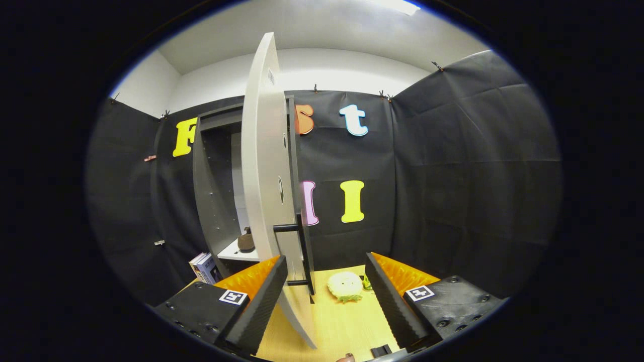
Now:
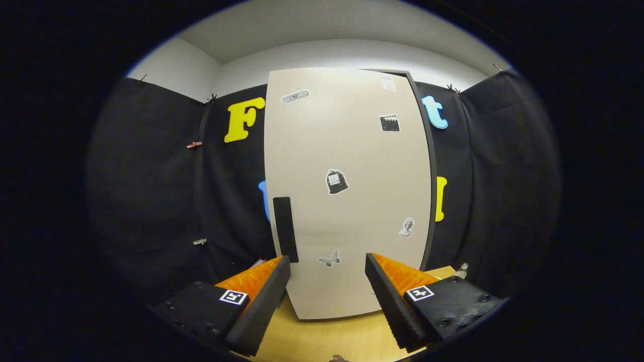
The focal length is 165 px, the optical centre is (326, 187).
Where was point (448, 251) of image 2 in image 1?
[377, 249]
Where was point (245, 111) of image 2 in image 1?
[189, 129]
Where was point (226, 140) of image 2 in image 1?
[174, 154]
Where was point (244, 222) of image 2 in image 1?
[190, 225]
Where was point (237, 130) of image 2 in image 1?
[182, 146]
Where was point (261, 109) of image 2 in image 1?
[198, 128]
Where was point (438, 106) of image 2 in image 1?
[361, 114]
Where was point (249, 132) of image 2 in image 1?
[191, 148]
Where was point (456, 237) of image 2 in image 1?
[382, 236]
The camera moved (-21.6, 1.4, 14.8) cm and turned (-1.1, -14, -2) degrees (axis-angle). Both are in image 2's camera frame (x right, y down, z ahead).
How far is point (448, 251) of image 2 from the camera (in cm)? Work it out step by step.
In image 1: (377, 249)
Lens distortion: too large to triangulate
Estimated depth ≈ 76.1 cm
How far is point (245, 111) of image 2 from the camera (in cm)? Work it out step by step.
In image 1: (189, 129)
Lens distortion: too large to triangulate
Estimated depth ≈ 75.8 cm
